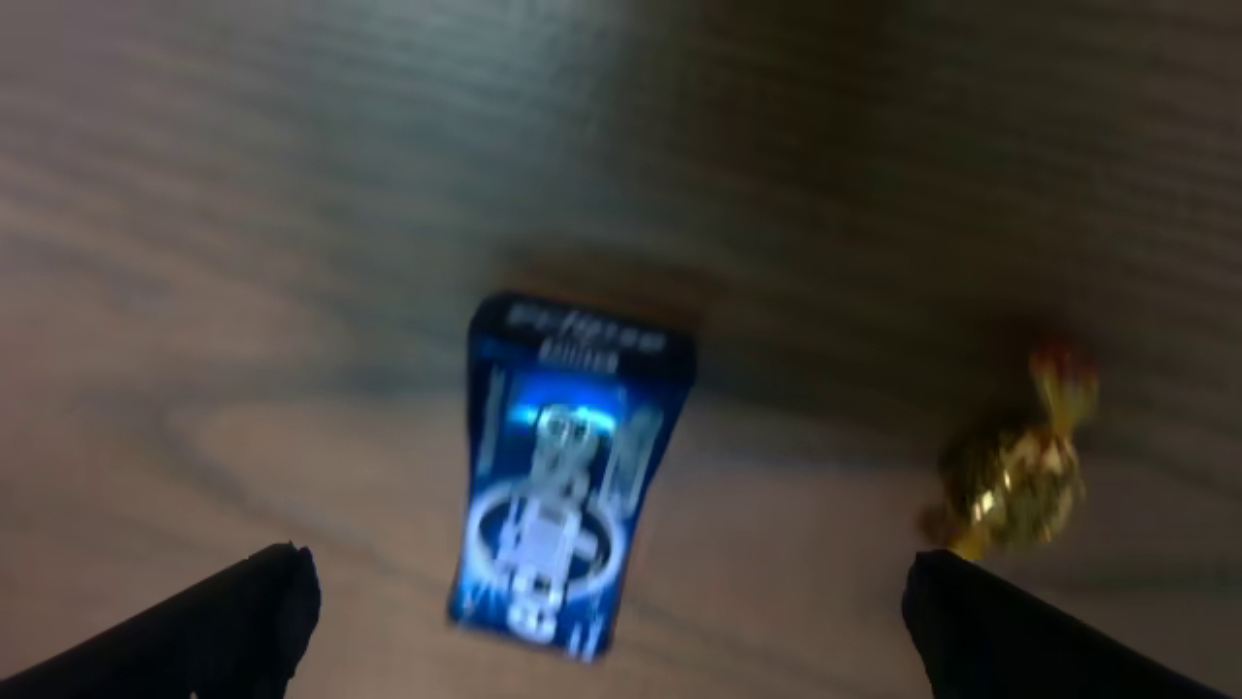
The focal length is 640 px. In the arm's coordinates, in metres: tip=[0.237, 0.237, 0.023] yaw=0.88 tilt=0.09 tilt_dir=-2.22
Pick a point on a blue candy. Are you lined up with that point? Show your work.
Blue candy: pixel (563, 476)
Spot straight below the gripper: (628, 484)
Gap right in the picture ≈ -0.013 m
Gap up in the picture ≈ 0.001 m
Picture right, in the arm's axes = (cos(yaw), sin(yaw)) = (cos(0.88), sin(0.88)) = (0.637, 0.771)
Picture up, in the arm's axes = (-sin(yaw), cos(yaw)) = (-0.771, 0.637)
Move = gap right × picture right + gap up × picture up = -0.013 × (0.637, 0.771) + 0.001 × (-0.771, 0.637) = (-0.009, -0.009) m
New position = tip + move = (0.237, 0.237) + (-0.009, -0.009) = (0.228, 0.228) m
Length of the move = √((-0.009)² + (-0.009)²) = 0.013 m
Lined up (within 0.02 m)? 0.013 < 0.02, so yes
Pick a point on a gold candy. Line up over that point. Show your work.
Gold candy: pixel (1019, 466)
Spot straight below the gripper: (628, 484)
Gap right in the picture ≈ 0.071 m
Gap up in the picture ≈ 0.002 m
Picture right, in the arm's axes = (cos(yaw), sin(yaw)) = (cos(0.88), sin(0.88)) = (0.637, 0.771)
Picture up, in the arm's axes = (-sin(yaw), cos(yaw)) = (-0.771, 0.637)
Move = gap right × picture right + gap up × picture up = 0.071 × (0.637, 0.771) + 0.002 × (-0.771, 0.637) = (0.044, 0.056) m
New position = tip + move = (0.237, 0.237) + (0.044, 0.056) = (0.281, 0.293) m
Length of the move = √(0.044² + 0.056²) = 0.071 m
Lined up before moving (within 0.02 m)? 0.071 ≥ 0.02, so no
